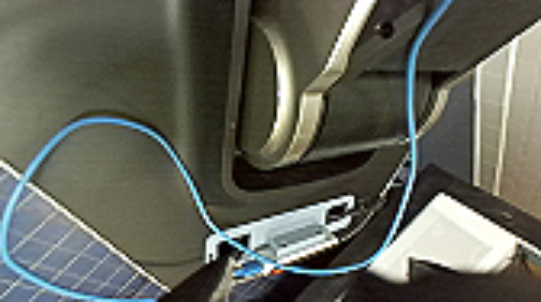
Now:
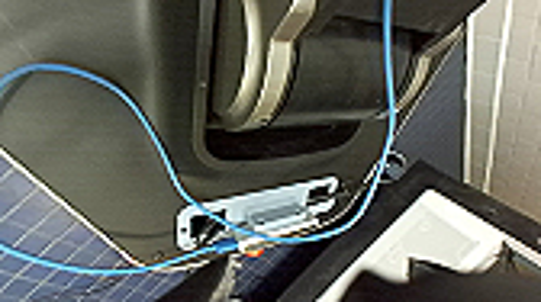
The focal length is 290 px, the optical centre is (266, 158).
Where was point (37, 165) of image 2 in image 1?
[77, 207]
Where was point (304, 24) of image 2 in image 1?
[336, 78]
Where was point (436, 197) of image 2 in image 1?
[447, 200]
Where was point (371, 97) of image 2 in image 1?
[394, 130]
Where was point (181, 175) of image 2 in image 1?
[210, 206]
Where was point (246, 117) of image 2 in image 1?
[278, 157]
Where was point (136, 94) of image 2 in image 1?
[167, 134]
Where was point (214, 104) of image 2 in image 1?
[242, 142]
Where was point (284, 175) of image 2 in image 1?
[304, 197]
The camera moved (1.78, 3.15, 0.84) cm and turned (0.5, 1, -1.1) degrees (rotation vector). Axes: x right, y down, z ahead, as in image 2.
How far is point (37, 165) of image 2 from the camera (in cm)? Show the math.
Match in image 1: (77, 207)
Lens distortion: small
With the camera's turn undone = (77, 207) rotated by (-0.5, -1, 1.1) degrees = (68, 206)
Shift in y = 206 - 165 = 41 px
Pixels from centre = 206 - 158 = 48 px
Depth = (focal length * move down - pixels from centre * move ahead) / shift = (290 * 3.15 - 48 * 0.84) / 41 = (913.5 - 40.32) / 41 = 873.18 / 41 = 21.3 cm
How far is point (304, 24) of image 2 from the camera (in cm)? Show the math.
Match in image 1: (336, 78)
Lens distortion: small
With the camera's turn undone = (336, 78) rotated by (-0.5, -1, 1.1) degrees = (332, 82)
Shift in y = 82 - 24 = 58 px
Pixels from centre = 82 - 158 = -76 px
Depth = (focal length * move down - pixels from centre * move ahead) / shift = (290 * 3.15 - (-76) * 0.84) / 58 = (913.5 - (-63.84)) / 58 = 977.34 / 58 = 16.9 cm
